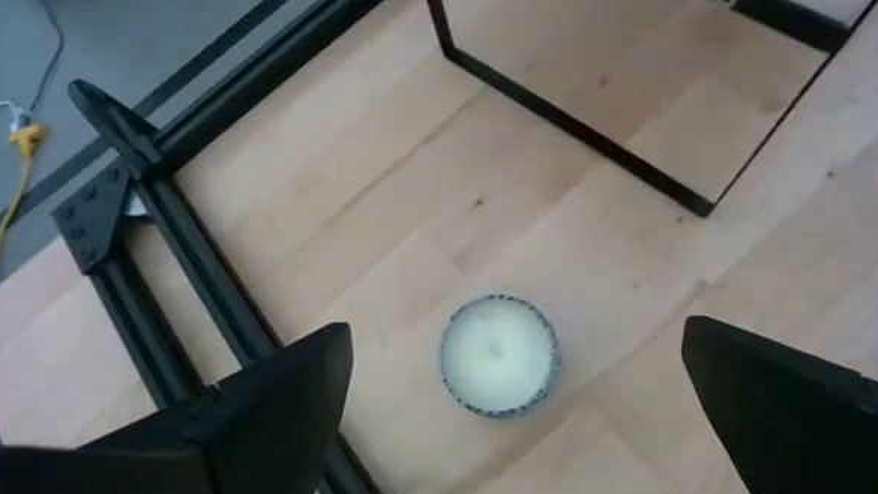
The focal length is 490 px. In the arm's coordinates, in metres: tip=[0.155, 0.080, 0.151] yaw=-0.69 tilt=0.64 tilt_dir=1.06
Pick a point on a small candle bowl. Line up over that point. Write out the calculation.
Small candle bowl: pixel (499, 356)
Where the gripper would land: (527, 367)
Gap right in the picture ≈ -0.014 m
Gap up in the picture ≈ 0.006 m
Picture right, in the arm's axes = (cos(yaw), sin(yaw)) = (cos(-0.69), sin(-0.69)) = (0.771, -0.637)
Picture up, in the arm's axes = (-sin(yaw), cos(yaw)) = (0.637, 0.771)
Move = gap right × picture right + gap up × picture up = -0.014 × (0.771, -0.637) + 0.006 × (0.637, 0.771) = (-0.007, 0.014) m
Goal = tip + move = (0.155, 0.080) + (-0.007, 0.014) = (0.148, 0.094) m
Distance to move = √((-0.007)² + 0.014²) = 0.016 m
Lined up already (within 0.02 m)? 0.016 < 0.02, so yes
